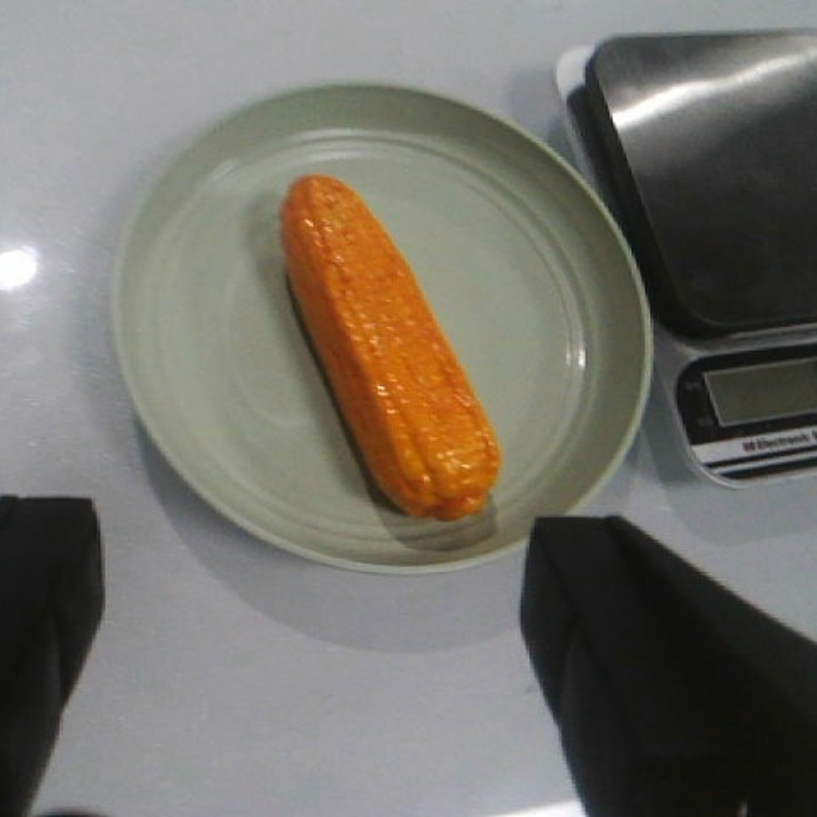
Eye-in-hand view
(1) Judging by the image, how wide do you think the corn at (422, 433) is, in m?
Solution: About 0.041 metres, judging by the image.
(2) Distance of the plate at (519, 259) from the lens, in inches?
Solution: That's 13.4 inches.
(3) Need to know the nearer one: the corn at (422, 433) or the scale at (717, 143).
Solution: The corn is closer.
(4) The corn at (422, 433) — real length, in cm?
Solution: I'd put the corn at (422, 433) at 13.4 centimetres.
